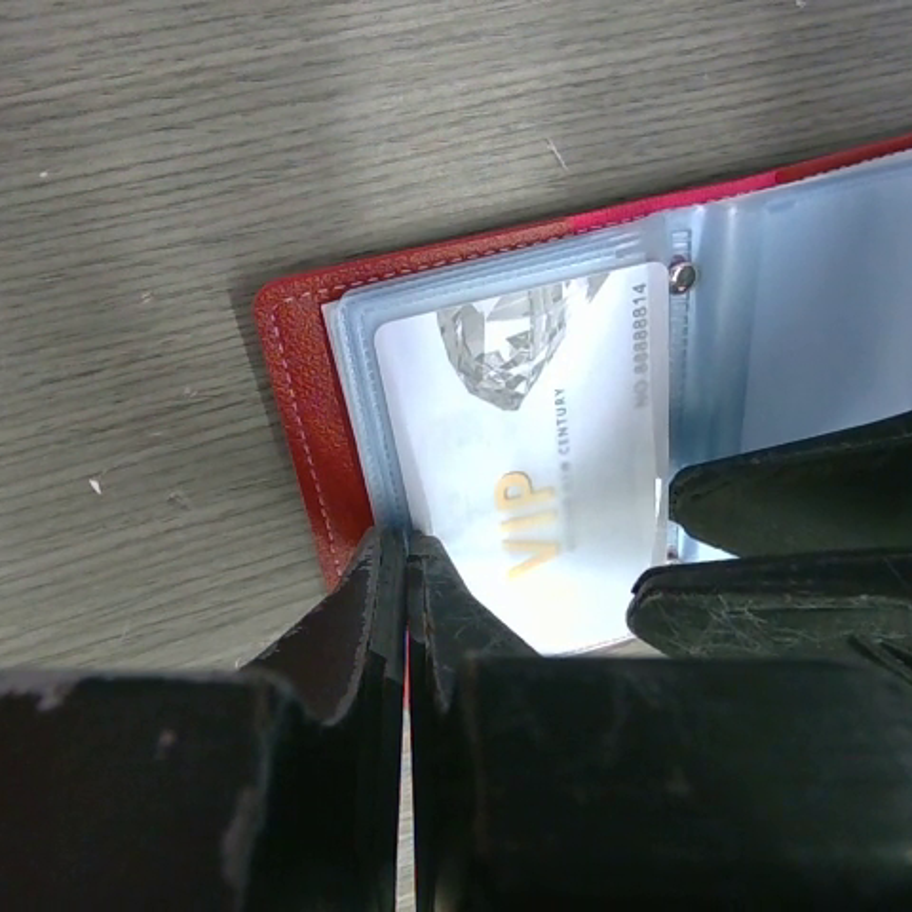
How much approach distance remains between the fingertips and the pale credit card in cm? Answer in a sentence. Depth-wise, along the approach, the pale credit card lies in front of the fingers by 1.9 centimeters.
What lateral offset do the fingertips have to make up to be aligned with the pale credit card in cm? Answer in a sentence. Relative to the jaws, the side-to-side position of the pale credit card is 2.4 centimeters right.
